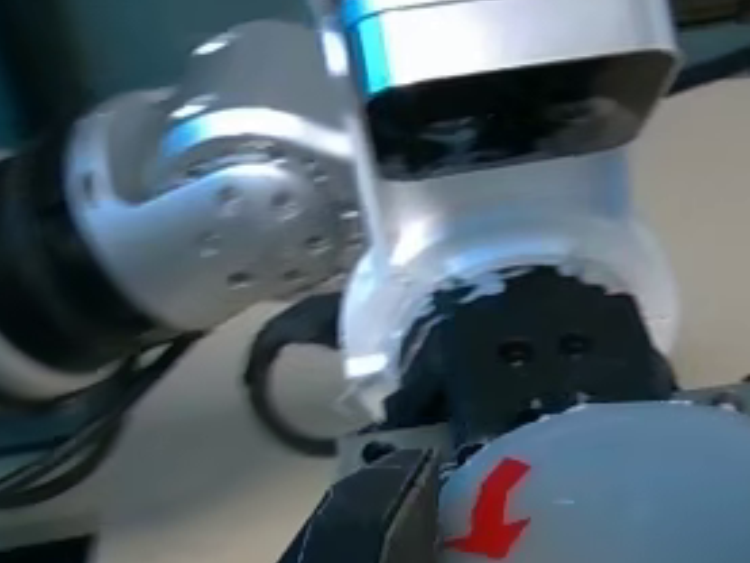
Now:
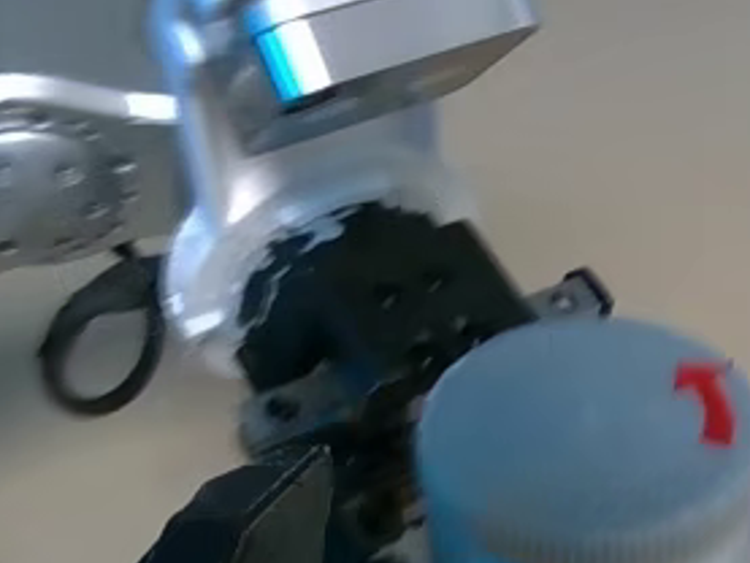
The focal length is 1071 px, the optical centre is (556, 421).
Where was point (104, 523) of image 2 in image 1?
hidden
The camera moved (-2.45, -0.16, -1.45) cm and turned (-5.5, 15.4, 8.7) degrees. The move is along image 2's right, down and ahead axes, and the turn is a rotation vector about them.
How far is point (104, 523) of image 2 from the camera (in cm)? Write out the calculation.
Same point in image 1: hidden, so can't triangulate
Depth: about 37.4 cm
